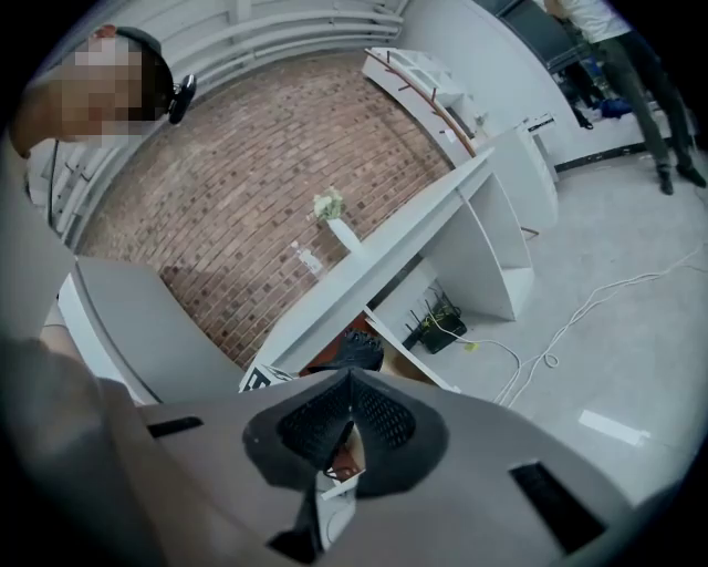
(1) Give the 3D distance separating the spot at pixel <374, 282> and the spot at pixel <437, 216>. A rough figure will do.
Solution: 28 cm.
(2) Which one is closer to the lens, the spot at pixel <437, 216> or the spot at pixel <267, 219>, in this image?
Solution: The spot at pixel <437, 216>.
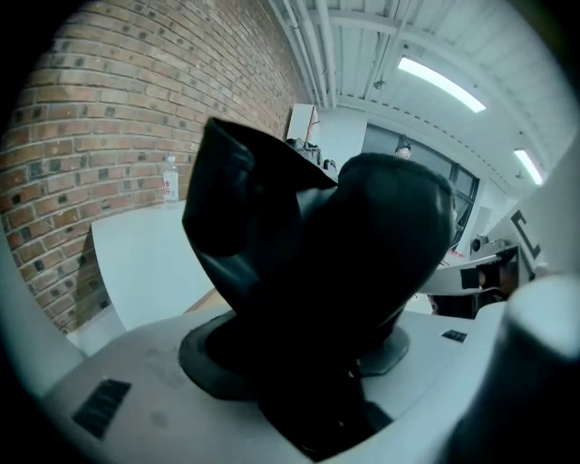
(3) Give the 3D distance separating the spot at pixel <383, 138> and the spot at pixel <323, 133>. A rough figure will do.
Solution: 132 cm.
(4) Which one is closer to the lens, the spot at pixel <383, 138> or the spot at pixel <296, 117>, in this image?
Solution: The spot at pixel <296, 117>.
